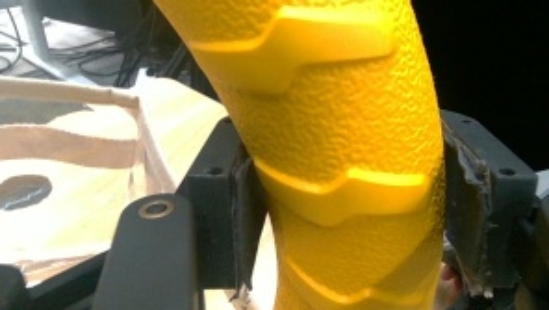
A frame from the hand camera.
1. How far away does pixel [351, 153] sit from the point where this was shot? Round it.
8 centimetres, roughly.
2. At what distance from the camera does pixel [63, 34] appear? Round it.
I'd estimate 209 centimetres.
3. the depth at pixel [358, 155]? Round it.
The camera is 8 centimetres from pixel [358, 155].
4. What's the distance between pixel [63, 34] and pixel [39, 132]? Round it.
approx 214 centimetres
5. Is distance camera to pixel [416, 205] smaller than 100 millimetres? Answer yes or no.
Yes
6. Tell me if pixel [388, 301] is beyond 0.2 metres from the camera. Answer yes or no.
No
